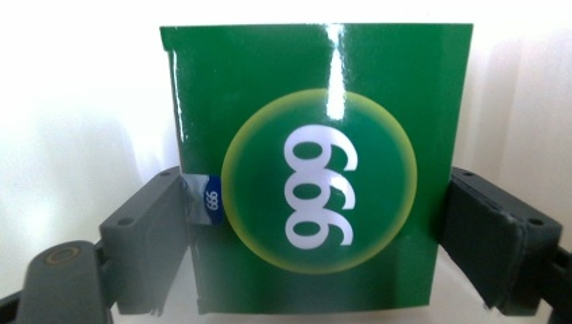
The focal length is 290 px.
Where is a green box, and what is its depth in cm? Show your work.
Pixel: (316, 104)
Opposite edges: (182, 168), (449, 168)
Size in the image = 449 - 182 = 267 px
Physical size: about 7.4 cm
Depth = focal length * physical size / size in the image = 290 * 7.4 / 267 = 8.0 cm
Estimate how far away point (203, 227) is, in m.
0.085
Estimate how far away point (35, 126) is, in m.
0.159
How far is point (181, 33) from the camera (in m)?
0.071
